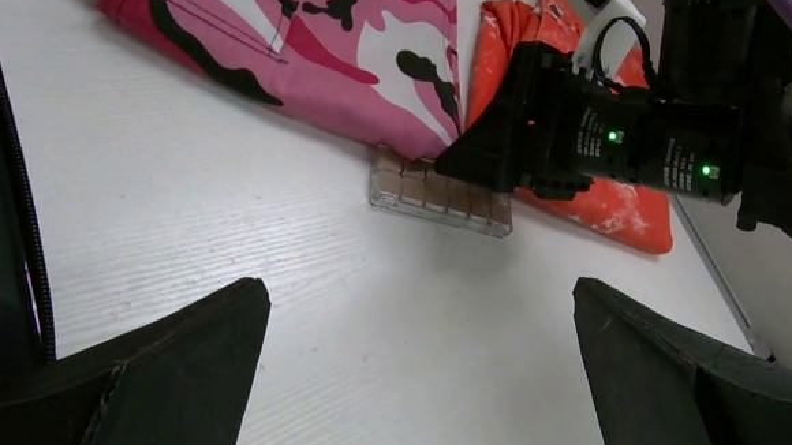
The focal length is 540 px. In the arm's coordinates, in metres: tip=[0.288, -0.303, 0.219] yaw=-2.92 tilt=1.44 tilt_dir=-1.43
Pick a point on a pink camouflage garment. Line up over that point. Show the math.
Pink camouflage garment: at (310, 4)
Spot straight below the gripper: (248, 418)
Offset right in the picture ≈ -0.014 m, ignoring height (the point only appears right of the landing spot because of the viewpoint)
Offset up in the picture ≈ 0.311 m
Picture right, in the arm's axes = (cos(yaw), sin(yaw)) = (cos(-2.92), sin(-2.92)) = (-0.976, -0.220)
Picture up, in the arm's axes = (-sin(yaw), cos(yaw)) = (0.220, -0.976)
Move = offset right × picture right + offset up × picture up = -0.014 × (-0.976, -0.220) + 0.311 × (0.220, -0.976) = (0.082, -0.300) m
Target = tip + move = (0.288, -0.303) + (0.082, -0.300) = (0.370, -0.603) m
Distance to move = √(0.082² + (-0.300)²) = 0.311 m
Already lined up (within 0.02 m)? 0.311 ≥ 0.02, so no
